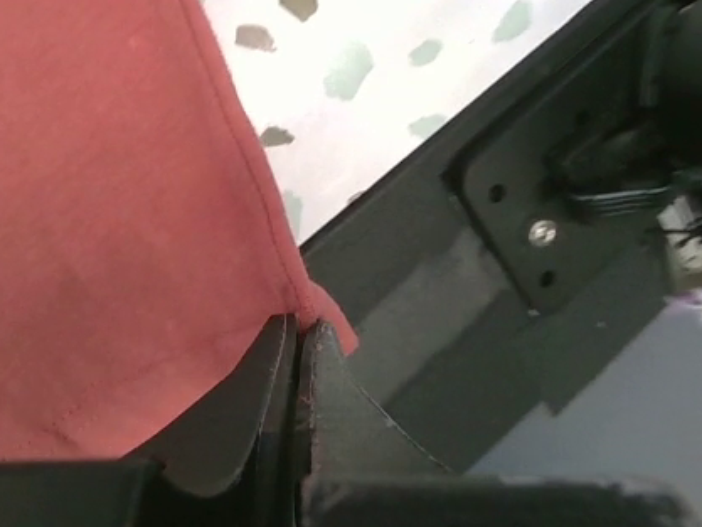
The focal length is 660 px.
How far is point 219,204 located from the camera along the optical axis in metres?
0.184

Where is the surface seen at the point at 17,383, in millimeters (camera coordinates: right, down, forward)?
(-90, 32, 177)

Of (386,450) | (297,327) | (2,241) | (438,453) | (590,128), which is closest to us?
(386,450)

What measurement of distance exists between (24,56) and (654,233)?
0.731ft

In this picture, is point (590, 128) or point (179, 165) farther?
point (590, 128)

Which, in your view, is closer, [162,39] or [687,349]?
[162,39]

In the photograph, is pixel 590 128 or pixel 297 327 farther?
pixel 590 128

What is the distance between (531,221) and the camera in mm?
224

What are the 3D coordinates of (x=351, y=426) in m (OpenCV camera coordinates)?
(0.000, 0.021, 0.087)

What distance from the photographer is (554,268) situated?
233 millimetres

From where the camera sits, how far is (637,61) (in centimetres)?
22.1

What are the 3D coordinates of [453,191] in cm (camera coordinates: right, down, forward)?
(3.4, -2.4, 21.9)

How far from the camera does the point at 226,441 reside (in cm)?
8.1

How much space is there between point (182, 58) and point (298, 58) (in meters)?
0.035

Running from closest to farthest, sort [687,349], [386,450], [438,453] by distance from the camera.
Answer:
[386,450], [438,453], [687,349]

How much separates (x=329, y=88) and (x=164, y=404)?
10.5cm

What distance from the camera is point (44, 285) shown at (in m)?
0.173

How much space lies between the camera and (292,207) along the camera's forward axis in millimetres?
200

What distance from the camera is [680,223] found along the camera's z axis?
24.9 cm

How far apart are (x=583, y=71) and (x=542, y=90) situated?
0.048ft

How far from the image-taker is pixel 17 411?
0.585 feet

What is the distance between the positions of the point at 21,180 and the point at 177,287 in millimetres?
49

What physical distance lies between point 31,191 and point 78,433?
6.9 centimetres
